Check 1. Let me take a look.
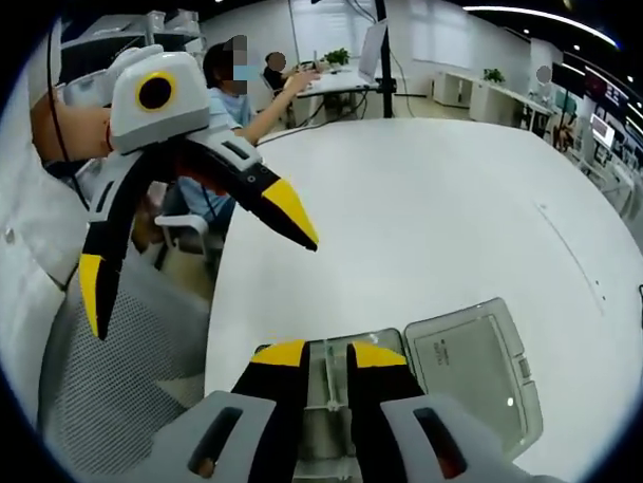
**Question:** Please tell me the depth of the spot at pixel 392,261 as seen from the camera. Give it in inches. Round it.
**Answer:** About 10 in.

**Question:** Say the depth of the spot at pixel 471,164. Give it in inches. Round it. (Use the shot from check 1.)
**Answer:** About 15 in.

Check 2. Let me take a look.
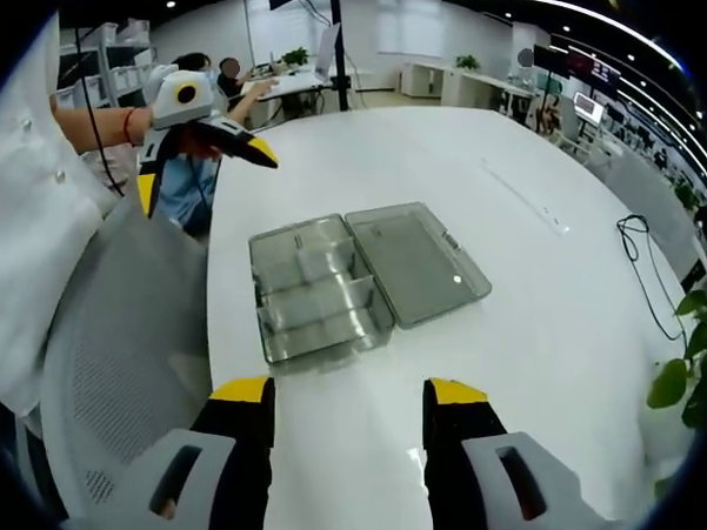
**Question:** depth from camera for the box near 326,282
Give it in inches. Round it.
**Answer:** About 11 in.

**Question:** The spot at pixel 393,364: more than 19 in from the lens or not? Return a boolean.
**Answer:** False

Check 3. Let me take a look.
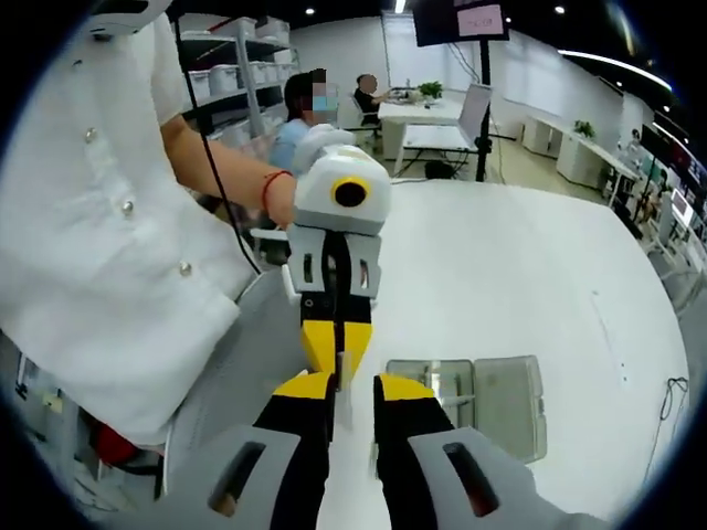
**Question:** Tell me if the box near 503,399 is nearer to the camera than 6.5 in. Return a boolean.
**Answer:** False

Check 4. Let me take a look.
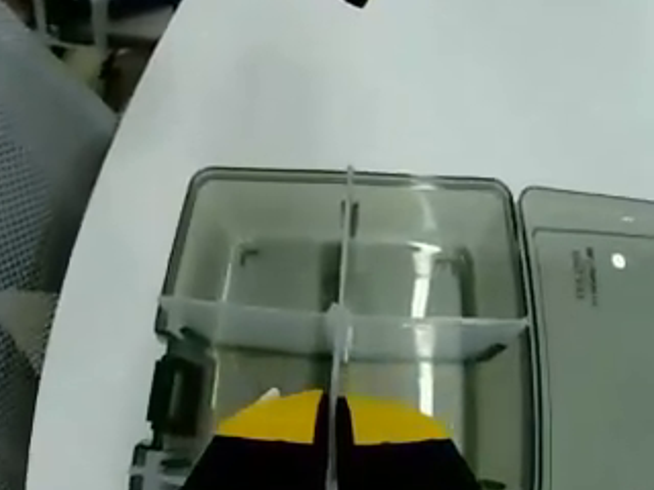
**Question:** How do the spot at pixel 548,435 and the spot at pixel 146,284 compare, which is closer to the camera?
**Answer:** The spot at pixel 548,435.

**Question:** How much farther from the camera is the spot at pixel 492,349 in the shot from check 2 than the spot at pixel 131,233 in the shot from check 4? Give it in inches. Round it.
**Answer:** 1 in.

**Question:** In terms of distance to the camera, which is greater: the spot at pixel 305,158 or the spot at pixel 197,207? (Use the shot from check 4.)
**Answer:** The spot at pixel 305,158.

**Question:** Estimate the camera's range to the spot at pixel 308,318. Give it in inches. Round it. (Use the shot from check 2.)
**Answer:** About 10 in.

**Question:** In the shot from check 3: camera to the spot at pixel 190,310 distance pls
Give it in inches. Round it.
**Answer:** About 7 in.

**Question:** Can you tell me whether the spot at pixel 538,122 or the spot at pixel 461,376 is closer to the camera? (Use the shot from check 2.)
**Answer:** The spot at pixel 461,376.

